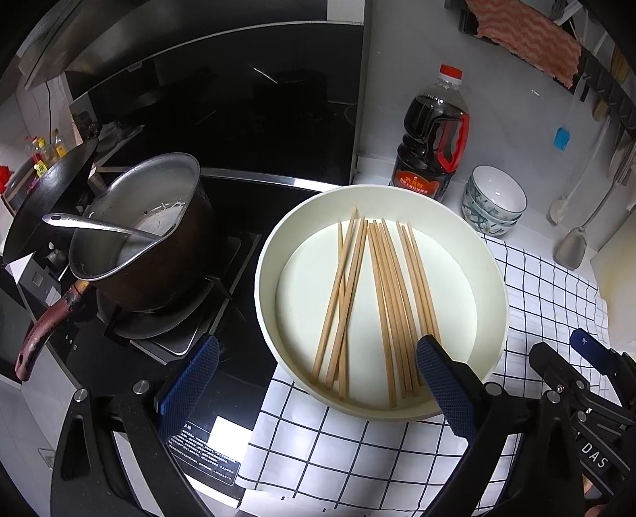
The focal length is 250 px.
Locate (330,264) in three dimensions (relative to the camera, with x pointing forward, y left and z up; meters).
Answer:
(0.315, -0.015, -0.008)

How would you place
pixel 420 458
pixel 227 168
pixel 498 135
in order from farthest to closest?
pixel 227 168 → pixel 498 135 → pixel 420 458

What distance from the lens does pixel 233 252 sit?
13.80 inches

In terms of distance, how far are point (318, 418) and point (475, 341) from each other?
0.684ft

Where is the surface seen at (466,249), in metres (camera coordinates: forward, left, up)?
(0.298, -0.205, 0.014)

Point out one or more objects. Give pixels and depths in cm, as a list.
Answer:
- stove (221, 319): 29.4 cm

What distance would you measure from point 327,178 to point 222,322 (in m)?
0.29

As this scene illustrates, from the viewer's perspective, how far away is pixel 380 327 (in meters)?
0.27

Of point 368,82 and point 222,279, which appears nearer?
point 222,279

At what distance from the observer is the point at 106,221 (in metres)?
0.23

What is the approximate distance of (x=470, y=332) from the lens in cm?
26.0

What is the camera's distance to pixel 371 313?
0.28 m

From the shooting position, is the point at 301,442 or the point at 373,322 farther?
the point at 373,322

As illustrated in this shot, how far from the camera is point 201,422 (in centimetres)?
21.6

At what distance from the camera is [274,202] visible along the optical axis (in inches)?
16.65

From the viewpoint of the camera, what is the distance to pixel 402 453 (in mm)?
198

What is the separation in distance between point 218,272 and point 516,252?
47.9 centimetres

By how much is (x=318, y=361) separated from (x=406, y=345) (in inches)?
3.92
